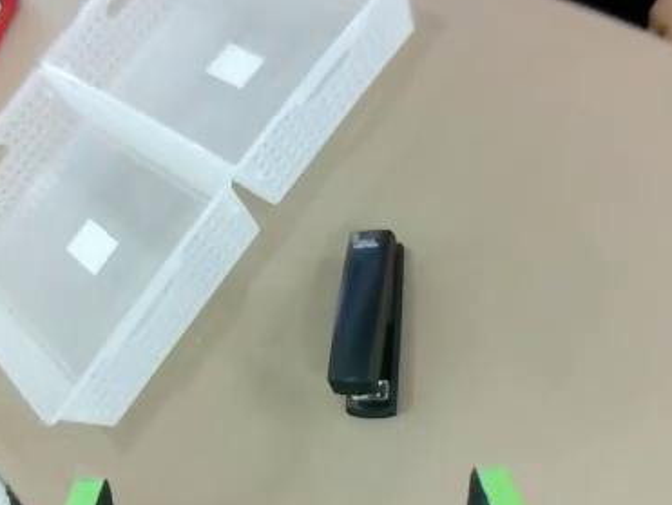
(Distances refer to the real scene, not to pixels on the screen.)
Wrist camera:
Q1. The spot at pixel x=589, y=292 to the spot at pixel x=652, y=326, how far? Use a full sentence.
A1. The segment joining the spot at pixel x=589, y=292 and the spot at pixel x=652, y=326 has a length of 1.8 inches.

Q2. The spot at pixel x=129, y=431 and the spot at pixel x=625, y=352: which of them is farther from the lens? Use a full sentence.
A2. For the spot at pixel x=129, y=431 versus the spot at pixel x=625, y=352, the deeper object is the spot at pixel x=129, y=431.

Q3. How far is the spot at pixel x=363, y=205 from me, looking through this camera? Use a full sentence.
A3. From where the picture was taken, the spot at pixel x=363, y=205 is about 18.9 inches away.

Q4. From the camera, how far is the spot at pixel x=652, y=326? Use a full sentence.
A4. The camera is separated from the spot at pixel x=652, y=326 by 14.9 inches.

Q5. please estimate depth for the spot at pixel x=245, y=265
Use a full sentence.
A5. From where the picture was taken, the spot at pixel x=245, y=265 is about 19.4 inches away.

Q6. What's the z-distance of the spot at pixel x=325, y=440 from the camera? Use a full sentence.
A6. The camera depth at the spot at pixel x=325, y=440 is 16.4 inches.

